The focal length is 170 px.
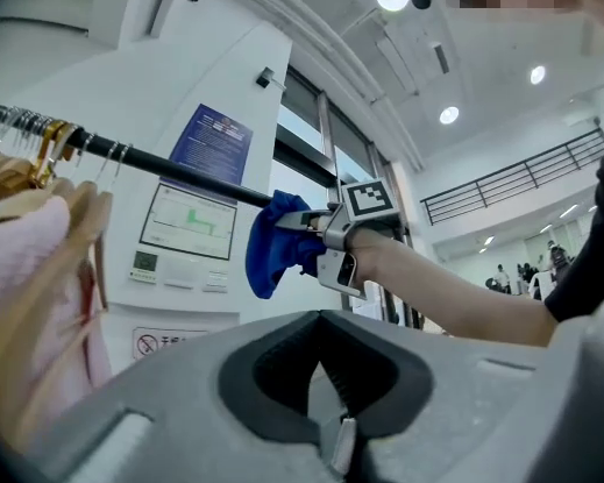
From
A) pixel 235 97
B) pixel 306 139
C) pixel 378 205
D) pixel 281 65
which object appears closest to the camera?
pixel 378 205

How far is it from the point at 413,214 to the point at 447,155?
2496 millimetres

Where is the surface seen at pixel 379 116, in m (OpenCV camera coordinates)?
(1.599, -2.623, 2.958)

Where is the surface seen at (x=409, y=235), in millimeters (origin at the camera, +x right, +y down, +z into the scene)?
(2335, -101, 3438)

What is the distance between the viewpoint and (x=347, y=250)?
0.734 ft

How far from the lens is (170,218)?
1.666 feet

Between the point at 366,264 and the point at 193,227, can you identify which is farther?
the point at 193,227

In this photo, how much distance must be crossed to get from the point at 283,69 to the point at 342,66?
6.103 feet

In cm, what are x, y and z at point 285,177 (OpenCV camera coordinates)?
(-14.7, -55.0, 145.9)

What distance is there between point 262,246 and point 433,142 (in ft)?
19.743

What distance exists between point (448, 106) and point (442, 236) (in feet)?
11.286

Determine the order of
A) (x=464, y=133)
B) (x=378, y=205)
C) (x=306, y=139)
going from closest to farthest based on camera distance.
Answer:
(x=378, y=205), (x=306, y=139), (x=464, y=133)

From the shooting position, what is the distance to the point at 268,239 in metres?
0.286

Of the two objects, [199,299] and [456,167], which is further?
[456,167]

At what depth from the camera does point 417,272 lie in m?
0.182

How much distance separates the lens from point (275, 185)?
135.2 cm

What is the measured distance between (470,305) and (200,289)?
2.128ft

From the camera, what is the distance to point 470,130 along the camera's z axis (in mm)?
3154

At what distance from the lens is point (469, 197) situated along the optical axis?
3248mm

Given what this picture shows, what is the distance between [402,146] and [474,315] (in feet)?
15.912

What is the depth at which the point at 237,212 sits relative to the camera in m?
0.680

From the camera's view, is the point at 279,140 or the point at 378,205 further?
the point at 279,140

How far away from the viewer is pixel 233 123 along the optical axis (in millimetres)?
743
